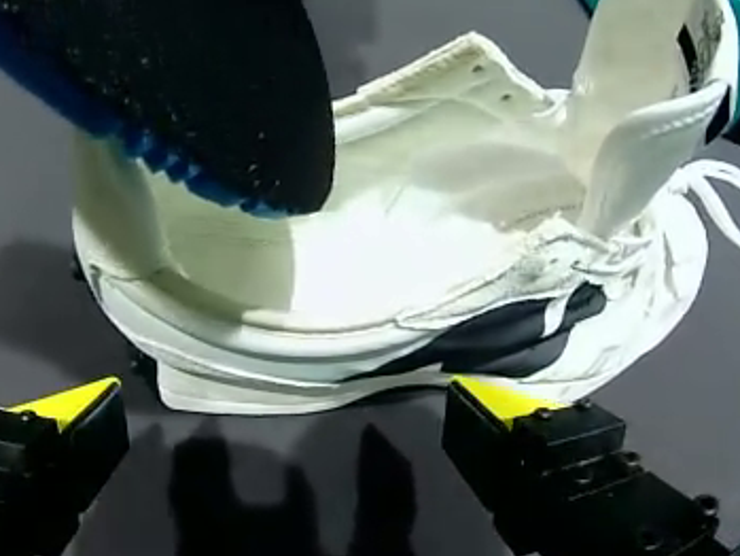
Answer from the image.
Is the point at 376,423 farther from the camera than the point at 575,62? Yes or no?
No
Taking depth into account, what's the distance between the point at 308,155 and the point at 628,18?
98 millimetres
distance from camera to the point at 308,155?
85 millimetres
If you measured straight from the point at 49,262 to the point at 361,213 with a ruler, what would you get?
162 millimetres
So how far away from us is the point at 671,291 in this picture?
173 millimetres
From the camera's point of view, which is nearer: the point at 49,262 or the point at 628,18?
The point at 628,18
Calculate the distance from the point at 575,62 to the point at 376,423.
341 millimetres
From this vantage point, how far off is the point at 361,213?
157 millimetres
